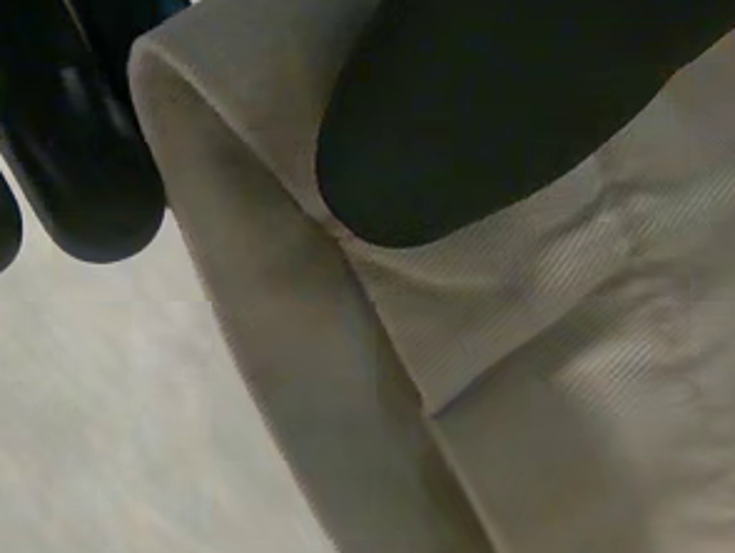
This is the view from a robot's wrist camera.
Question: Does the point at column 145, row 417 fall at a range of less than 100 centimeters from the camera? Reply YES or NO.
Answer: YES

Question: Based on this photo, what's the distance between the point at column 53, row 496 and the point at column 145, row 407? Measure in centimeters.
Answer: 9.3

Question: how far is the point at column 48, row 359 from the point at column 150, row 257 in real life
Measure in centimeters.
Answer: 11.0

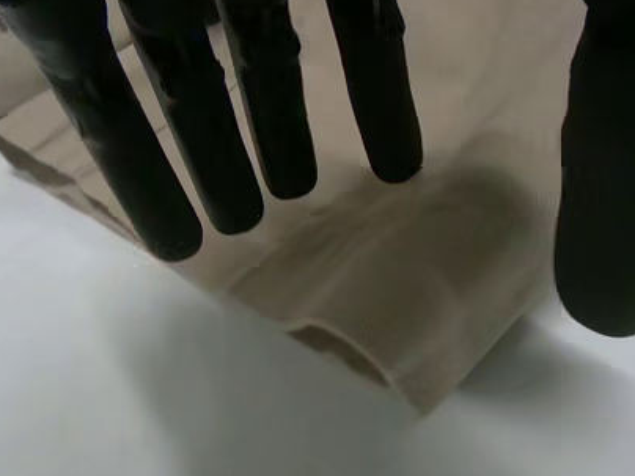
Question: Does the point at column 74, row 468 fall at a range of less than 13 centimeters from the camera? Reply YES or NO.
Answer: NO

Question: Based on this photo, what's the distance between the point at column 74, row 468 and the point at column 10, row 445? Measure in centimeters.
Answer: 2.4

Question: how far is the point at column 49, row 346 from the point at column 32, row 459 in real life
Measure in centimeters.
Answer: 4.1

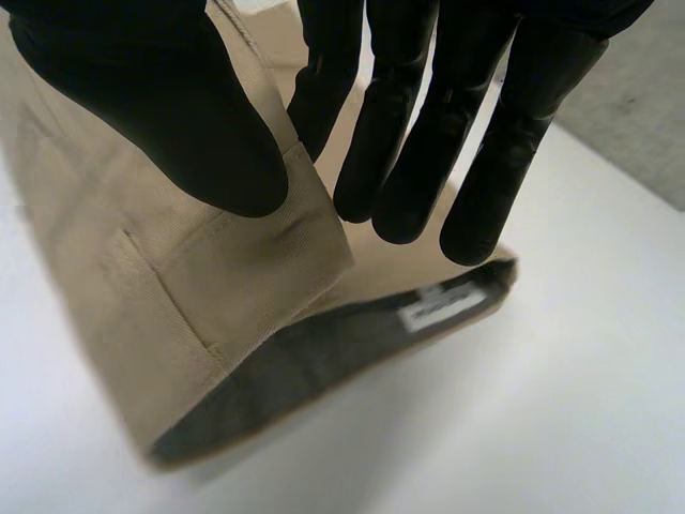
Question: Does the point at column 341, row 482 fall at a range of less than 29 centimeters from the camera? Reply YES or NO.
Answer: YES

Question: Based on this photo, what's the distance between the point at column 341, row 482 and the point at column 378, row 446? Measure in centimeters.
Answer: 2.6

Question: how far is the point at column 94, row 438 from the point at column 377, row 386 in real life
Measure in centimeters.
Answer: 13.4

